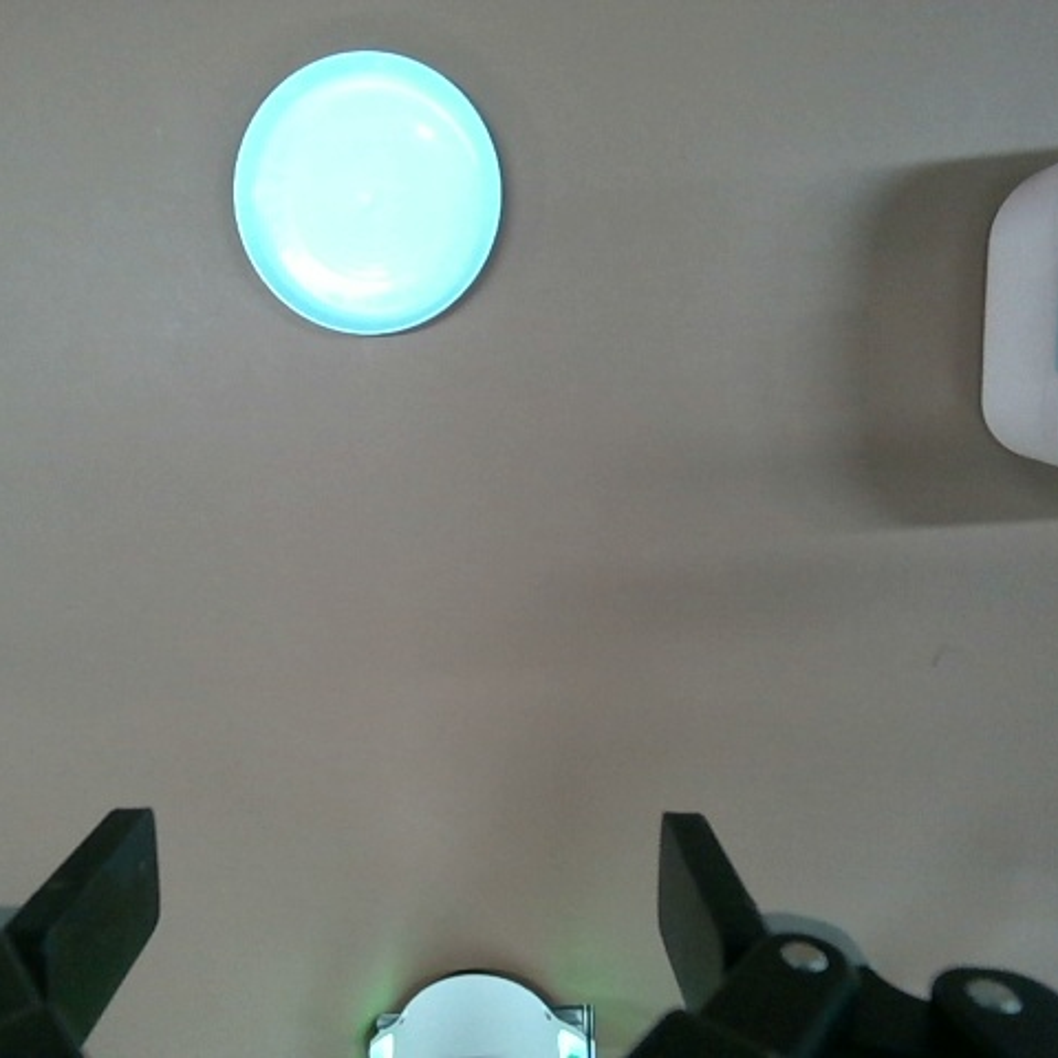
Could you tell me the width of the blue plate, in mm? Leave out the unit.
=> 185
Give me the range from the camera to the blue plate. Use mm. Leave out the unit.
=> 595
